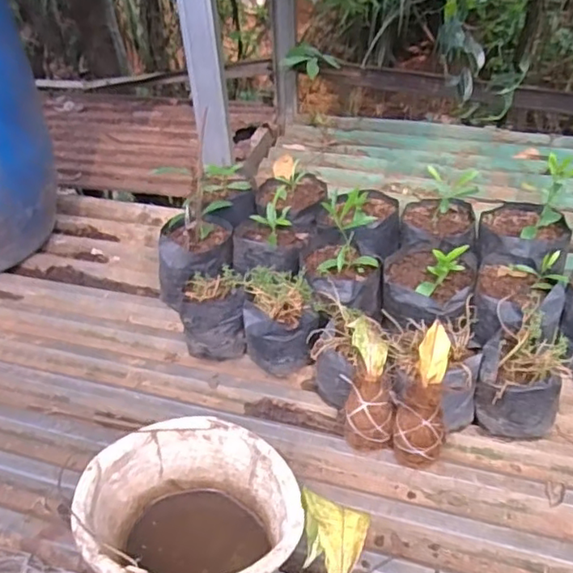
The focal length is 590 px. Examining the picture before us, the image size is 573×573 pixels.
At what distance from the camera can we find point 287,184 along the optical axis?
1201 mm

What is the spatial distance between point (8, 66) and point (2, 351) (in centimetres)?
52.6

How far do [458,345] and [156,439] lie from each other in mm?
478

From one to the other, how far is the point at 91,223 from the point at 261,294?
62.1 cm

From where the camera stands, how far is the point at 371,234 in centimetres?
108.5

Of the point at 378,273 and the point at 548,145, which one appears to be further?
the point at 548,145

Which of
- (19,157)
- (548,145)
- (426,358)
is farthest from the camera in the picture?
(548,145)

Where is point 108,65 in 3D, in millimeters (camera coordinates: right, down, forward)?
(-672, -834, 2250)

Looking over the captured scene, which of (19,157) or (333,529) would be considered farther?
(19,157)

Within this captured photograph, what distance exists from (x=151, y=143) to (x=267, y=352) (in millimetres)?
977

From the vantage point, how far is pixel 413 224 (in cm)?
111.9

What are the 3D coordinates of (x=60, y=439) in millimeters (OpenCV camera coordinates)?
(-364, 247, 957)

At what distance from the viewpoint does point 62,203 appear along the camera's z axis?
4.915ft

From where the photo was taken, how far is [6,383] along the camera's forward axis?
1.044 metres

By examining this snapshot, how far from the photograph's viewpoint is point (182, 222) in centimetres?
114.3

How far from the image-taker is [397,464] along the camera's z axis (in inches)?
34.36

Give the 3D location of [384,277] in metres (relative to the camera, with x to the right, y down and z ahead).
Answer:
(0.166, -0.016, 1.013)

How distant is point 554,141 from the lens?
5.301 ft

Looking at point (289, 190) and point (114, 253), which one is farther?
point (114, 253)

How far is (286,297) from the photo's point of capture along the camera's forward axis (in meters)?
1.004

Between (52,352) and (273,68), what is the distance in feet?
3.551

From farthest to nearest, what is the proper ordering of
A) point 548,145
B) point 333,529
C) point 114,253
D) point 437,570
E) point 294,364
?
point 548,145, point 114,253, point 294,364, point 437,570, point 333,529

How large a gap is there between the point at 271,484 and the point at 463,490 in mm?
308
